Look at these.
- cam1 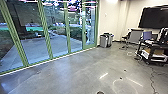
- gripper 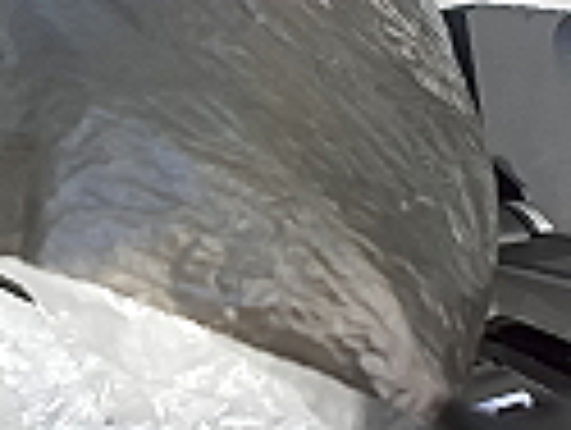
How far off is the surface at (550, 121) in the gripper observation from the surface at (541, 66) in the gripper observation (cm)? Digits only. 7.0
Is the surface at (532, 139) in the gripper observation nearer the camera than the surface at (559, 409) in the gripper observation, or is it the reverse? surface at (559, 409) in the gripper observation
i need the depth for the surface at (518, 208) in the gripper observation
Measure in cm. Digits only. 36.0
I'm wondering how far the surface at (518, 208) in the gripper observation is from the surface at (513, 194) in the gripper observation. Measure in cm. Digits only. 13.3
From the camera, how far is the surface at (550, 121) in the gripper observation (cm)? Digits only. 49.4
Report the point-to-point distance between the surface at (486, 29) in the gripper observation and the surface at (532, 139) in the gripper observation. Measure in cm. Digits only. 14.5
